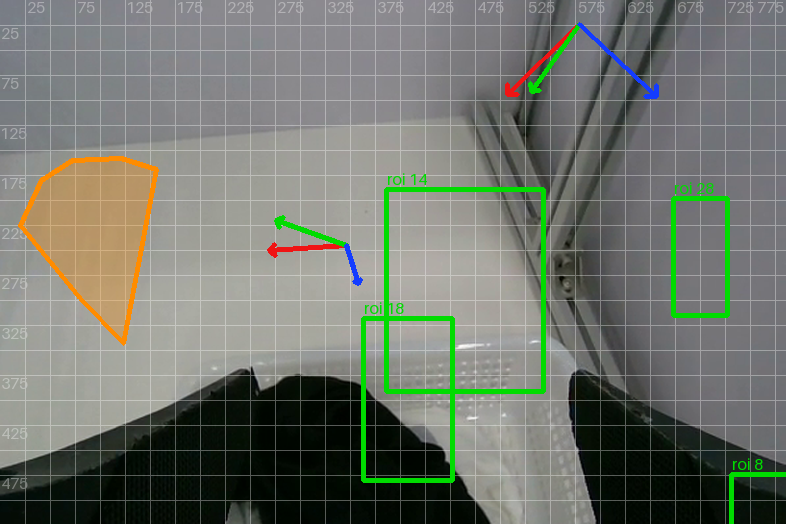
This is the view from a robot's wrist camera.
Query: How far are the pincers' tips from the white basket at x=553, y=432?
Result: 35.4 cm
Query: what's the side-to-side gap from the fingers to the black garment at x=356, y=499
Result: 3.9 cm to the left
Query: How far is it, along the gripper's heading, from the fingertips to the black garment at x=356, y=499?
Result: 3.9 cm
